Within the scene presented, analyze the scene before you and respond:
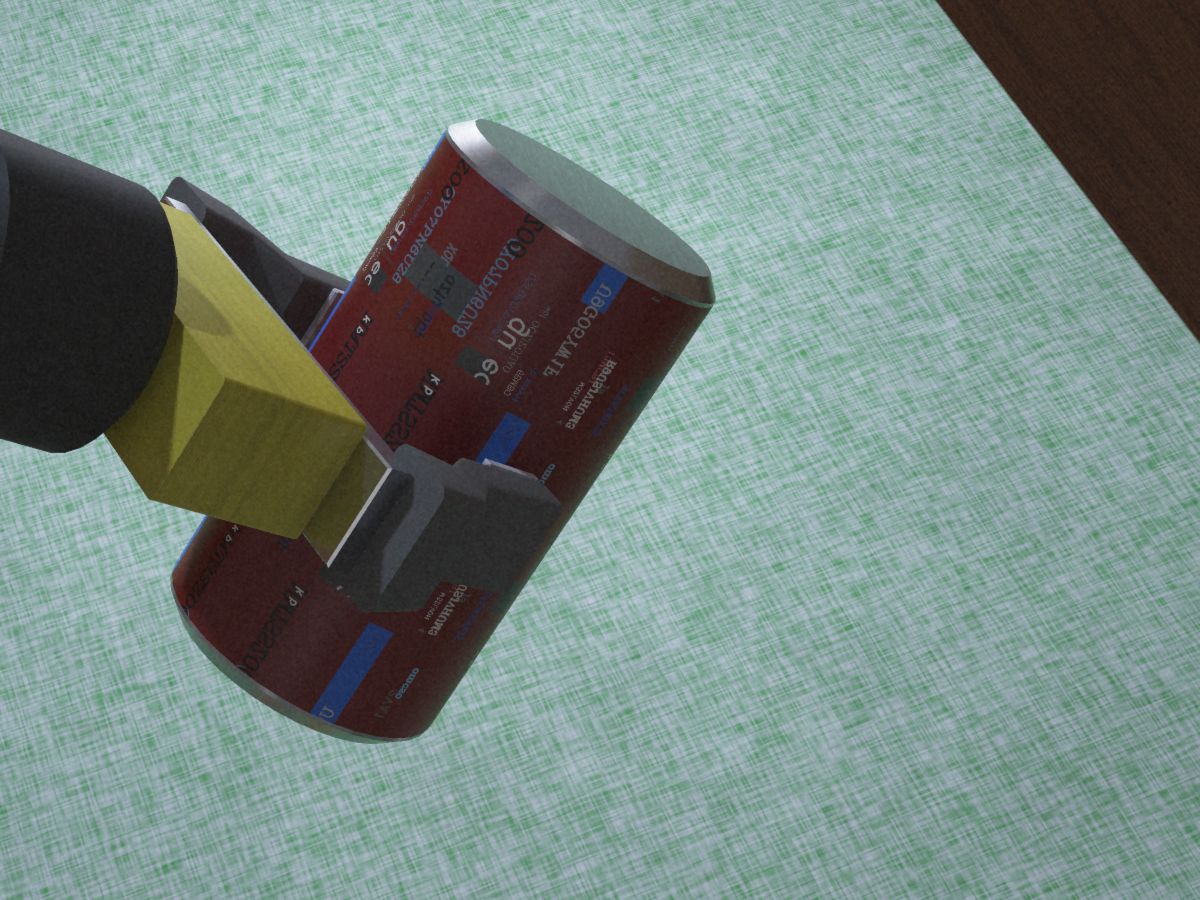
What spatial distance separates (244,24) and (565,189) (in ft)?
2.075

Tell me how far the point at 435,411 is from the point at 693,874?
0.378 m

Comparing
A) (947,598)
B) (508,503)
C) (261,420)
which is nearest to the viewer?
(261,420)

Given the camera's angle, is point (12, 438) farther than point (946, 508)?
No

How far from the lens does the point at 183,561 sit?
0.461m

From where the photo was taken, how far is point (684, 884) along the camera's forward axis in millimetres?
762

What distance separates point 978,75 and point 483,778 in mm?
429

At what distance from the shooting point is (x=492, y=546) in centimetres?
42.1

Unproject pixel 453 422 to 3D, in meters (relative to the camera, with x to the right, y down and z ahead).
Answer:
(-0.029, -0.005, 0.427)

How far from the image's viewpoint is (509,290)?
0.420 m

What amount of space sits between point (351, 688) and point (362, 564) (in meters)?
0.059

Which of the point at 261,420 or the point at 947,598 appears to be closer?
the point at 261,420

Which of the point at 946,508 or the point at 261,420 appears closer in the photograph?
the point at 261,420

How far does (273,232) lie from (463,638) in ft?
1.724

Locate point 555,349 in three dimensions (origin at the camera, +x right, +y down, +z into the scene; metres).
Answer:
(-0.009, -0.020, 0.423)

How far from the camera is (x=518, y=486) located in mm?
421

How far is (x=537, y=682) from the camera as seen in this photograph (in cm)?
81.1

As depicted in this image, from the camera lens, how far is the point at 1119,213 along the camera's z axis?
2.248 meters

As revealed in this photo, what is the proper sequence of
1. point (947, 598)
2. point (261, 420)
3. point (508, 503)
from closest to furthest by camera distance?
point (261, 420), point (508, 503), point (947, 598)

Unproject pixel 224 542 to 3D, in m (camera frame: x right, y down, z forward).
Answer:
(-0.078, 0.019, 0.449)

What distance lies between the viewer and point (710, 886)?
762mm

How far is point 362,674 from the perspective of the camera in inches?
17.46

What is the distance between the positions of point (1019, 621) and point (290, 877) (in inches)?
11.44
